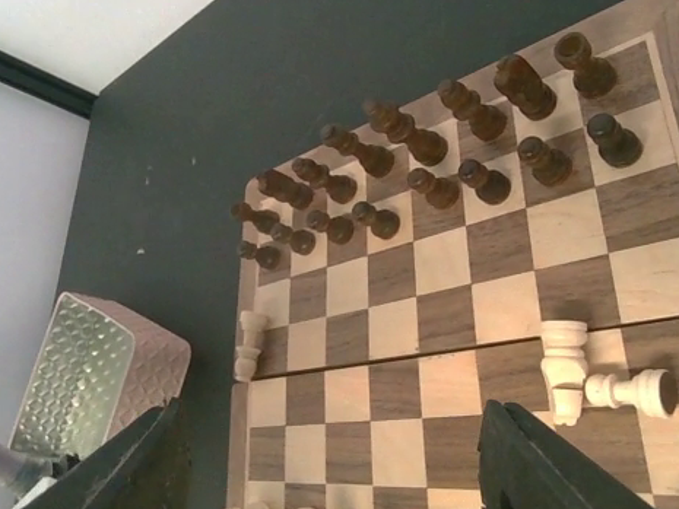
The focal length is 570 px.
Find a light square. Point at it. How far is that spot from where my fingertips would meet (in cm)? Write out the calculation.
Where the fingertips would meet: pixel (333, 436), depth ≈ 9.6 cm
Light square: pixel (399, 465), depth ≈ 26.4 cm
Forward = object depth − fingertip depth = 26.4 − 9.6 = 16.8 cm
Right of the fingertips ≈ 3.6 cm
Down from the fingertips ≈ 7.3 cm
Distance = √(forward² + right² + down²) = √(16.8² + 3.6² + 7.3²) = 18.7 cm
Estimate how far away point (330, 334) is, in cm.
31.7
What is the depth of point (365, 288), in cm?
30.9
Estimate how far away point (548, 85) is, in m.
0.258
